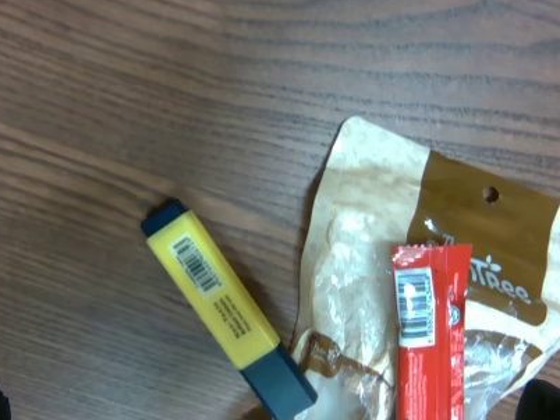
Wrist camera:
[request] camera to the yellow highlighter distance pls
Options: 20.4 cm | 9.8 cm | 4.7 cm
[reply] 20.4 cm
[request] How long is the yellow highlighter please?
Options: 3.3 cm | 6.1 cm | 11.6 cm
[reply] 11.6 cm
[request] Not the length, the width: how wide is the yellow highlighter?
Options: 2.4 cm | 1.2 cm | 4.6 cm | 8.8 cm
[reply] 2.4 cm
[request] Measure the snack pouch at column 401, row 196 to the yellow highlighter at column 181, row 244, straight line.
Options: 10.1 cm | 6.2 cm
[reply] 10.1 cm
